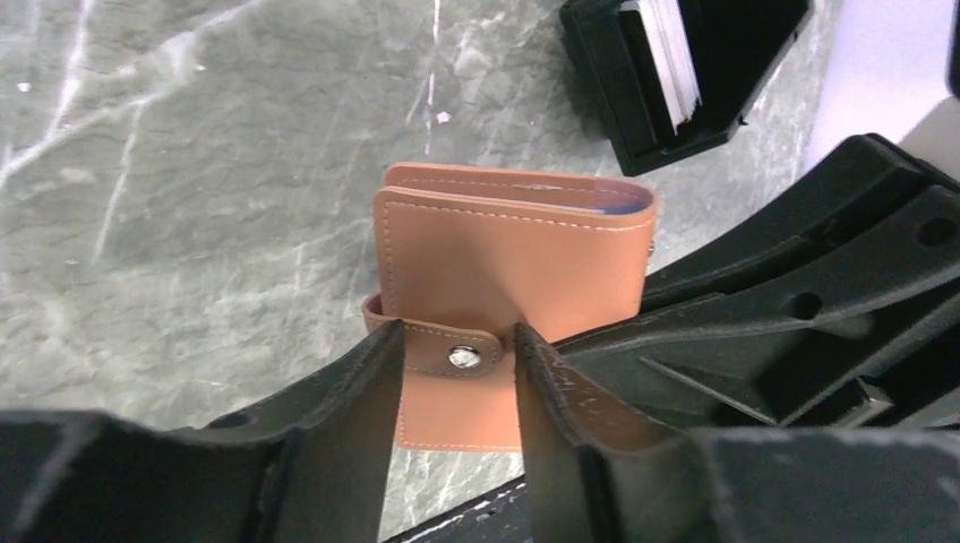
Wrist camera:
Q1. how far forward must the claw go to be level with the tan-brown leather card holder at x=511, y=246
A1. 0.008 m

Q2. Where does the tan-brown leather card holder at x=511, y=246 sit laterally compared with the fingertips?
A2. Right 0.015 m

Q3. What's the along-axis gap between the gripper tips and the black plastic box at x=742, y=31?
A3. 0.268 m

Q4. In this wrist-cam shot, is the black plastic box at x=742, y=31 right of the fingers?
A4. Yes

